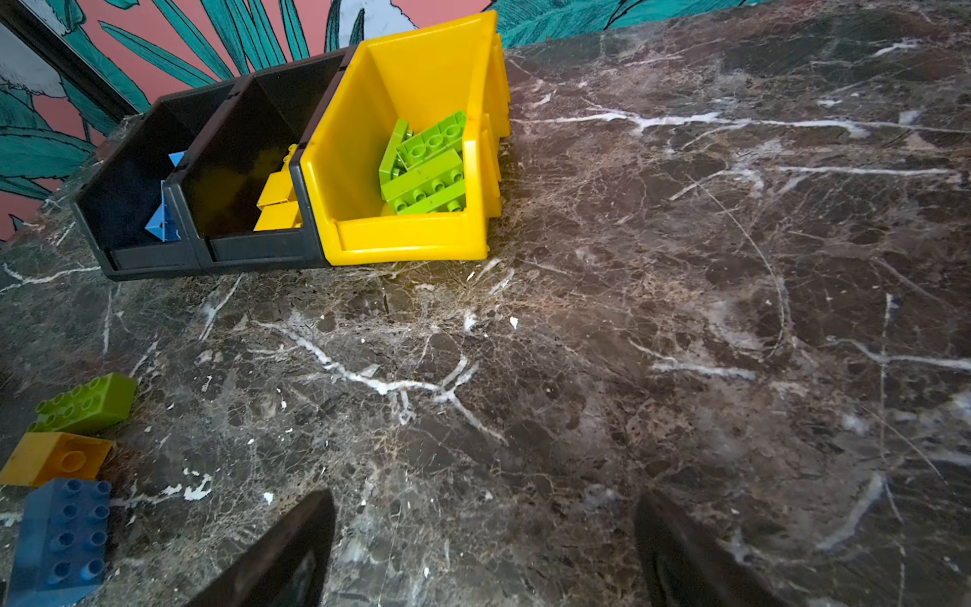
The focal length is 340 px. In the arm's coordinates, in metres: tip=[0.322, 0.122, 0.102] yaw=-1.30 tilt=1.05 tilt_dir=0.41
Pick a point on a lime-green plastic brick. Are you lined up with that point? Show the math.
Lime-green plastic brick: at (92, 407)
Going straight down, the gripper lands at: (524, 525)
Error right in the image ≈ -0.312 m
Error up in the image ≈ 0.076 m
Image right, in the arm's axes = (cos(yaw), sin(yaw)) = (cos(-1.30), sin(-1.30)) = (0.267, -0.964)
Image up, in the arm's axes = (-sin(yaw), cos(yaw)) = (0.964, 0.267)
Move = error right * image right + error up * image up = -0.312 * (0.267, -0.964) + 0.076 * (0.964, 0.267) = (-0.010, 0.321) m
Target = tip + move = (0.322, 0.122) + (-0.010, 0.321) = (0.312, 0.443) m
Distance to move = sqrt((-0.010)^2 + 0.321^2) = 0.321 m
Lined up (within 0.02 m)? 0.321 >= 0.02, so no
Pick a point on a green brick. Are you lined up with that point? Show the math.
Green brick: at (436, 173)
Going straight down, the gripper lands at: (524, 525)
Error right in the image ≈ -0.043 m
Error up in the image ≈ 0.212 m
Image right, in the arm's axes = (cos(yaw), sin(yaw)) = (cos(-1.30), sin(-1.30)) = (0.267, -0.964)
Image up, in the arm's axes = (-sin(yaw), cos(yaw)) = (0.964, 0.267)
Move = error right * image right + error up * image up = -0.043 * (0.267, -0.964) + 0.212 * (0.964, 0.267) = (0.193, 0.098) m
Target = tip + move = (0.322, 0.122) + (0.193, 0.098) = (0.515, 0.220) m
Distance to move = sqrt(0.193^2 + 0.098^2) = 0.216 m
Lined up (within 0.02 m)? 0.216 >= 0.02, so no
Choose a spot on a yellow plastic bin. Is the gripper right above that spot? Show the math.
Yellow plastic bin: at (423, 74)
Going straight down, the gripper lands at: (524, 525)
Error right in the image ≈ -0.053 m
Error up in the image ≈ 0.313 m
Image right, in the arm's axes = (cos(yaw), sin(yaw)) = (cos(-1.30), sin(-1.30)) = (0.267, -0.964)
Image up, in the arm's axes = (-sin(yaw), cos(yaw)) = (0.964, 0.267)
Move = error right * image right + error up * image up = -0.053 * (0.267, -0.964) + 0.313 * (0.964, 0.267) = (0.288, 0.135) m
Target = tip + move = (0.322, 0.122) + (0.288, 0.135) = (0.610, 0.257) m
Distance to move = sqrt(0.288^2 + 0.135^2) = 0.318 m
Lined up (within 0.02 m)? 0.318 >= 0.02, so no
